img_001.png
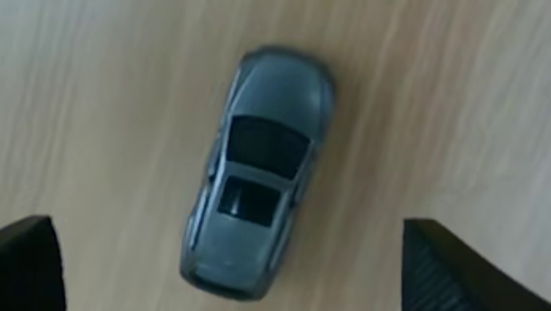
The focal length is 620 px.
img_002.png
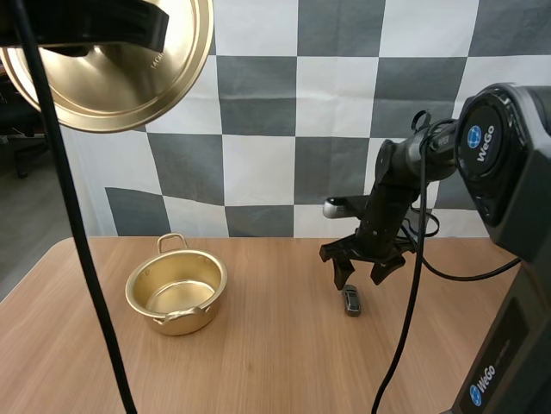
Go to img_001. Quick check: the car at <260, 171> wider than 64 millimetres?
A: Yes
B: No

B

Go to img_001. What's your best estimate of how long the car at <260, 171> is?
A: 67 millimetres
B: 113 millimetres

A

